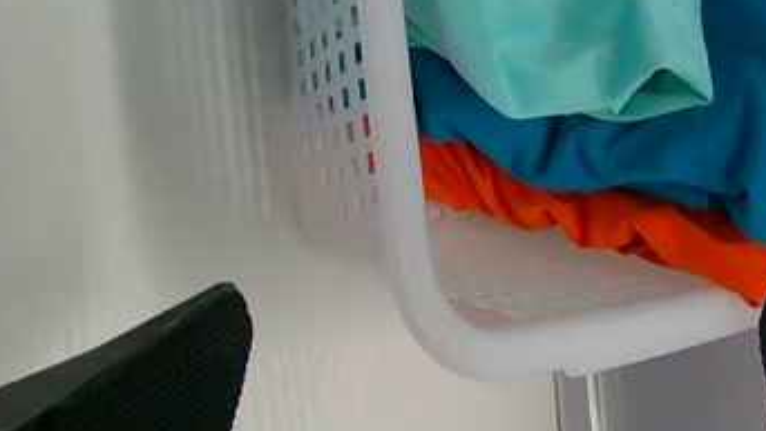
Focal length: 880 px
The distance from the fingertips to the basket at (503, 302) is 12 cm.
